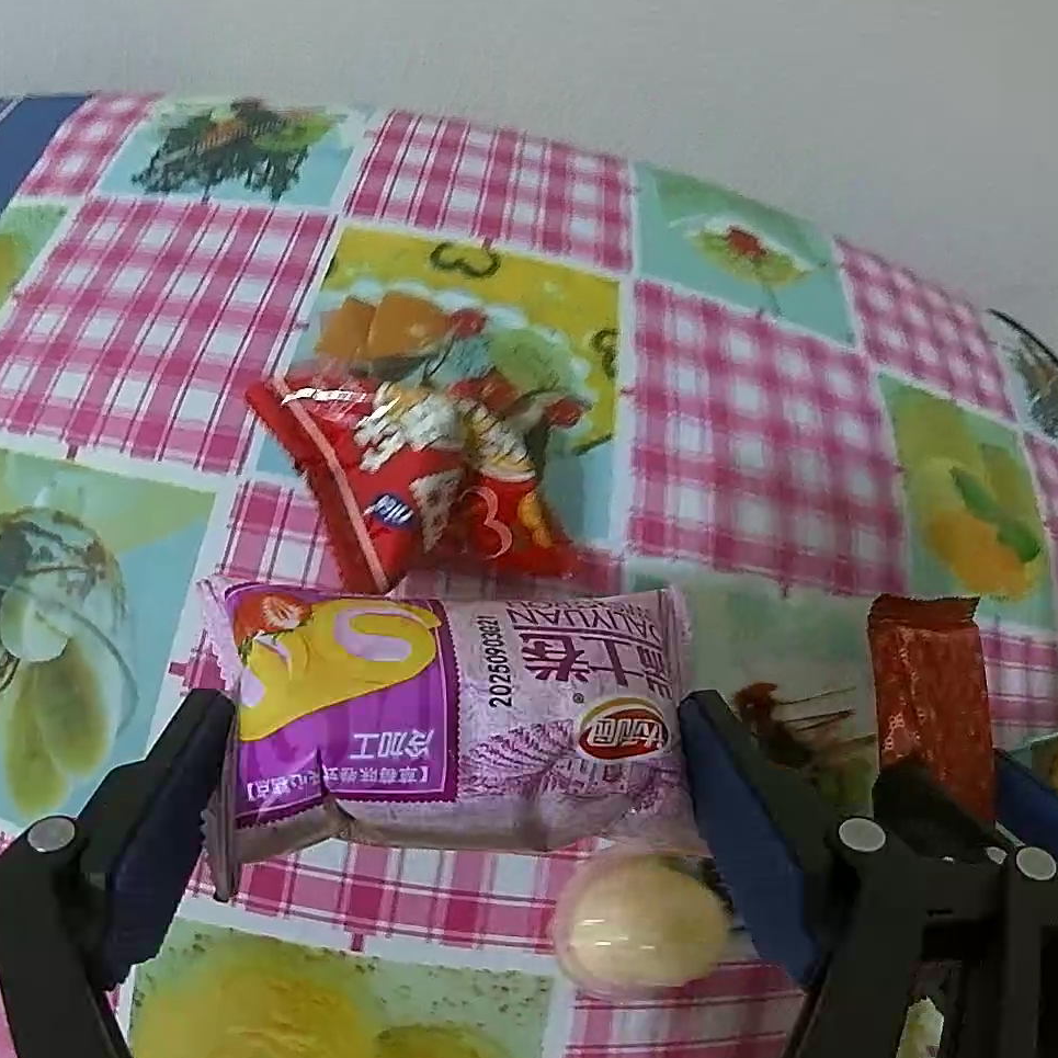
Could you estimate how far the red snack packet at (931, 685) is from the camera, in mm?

147

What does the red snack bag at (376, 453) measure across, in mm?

41

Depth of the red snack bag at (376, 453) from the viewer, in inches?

6.5

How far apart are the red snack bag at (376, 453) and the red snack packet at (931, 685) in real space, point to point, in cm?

16.4

